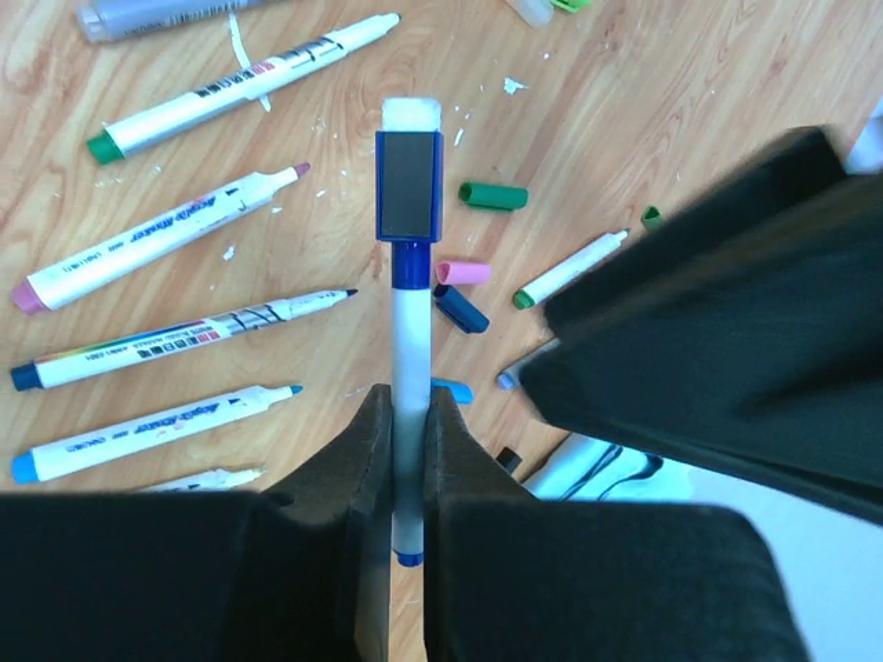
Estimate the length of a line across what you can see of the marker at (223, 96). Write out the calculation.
True size ≈ 12.8 cm
Opposite edges: (92, 152), (397, 24)
Size in the image = √((397 - 92)² + (152 - 24)²) = 331 px
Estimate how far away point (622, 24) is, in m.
0.31
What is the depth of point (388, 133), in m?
0.11
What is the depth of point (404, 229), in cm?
11.2
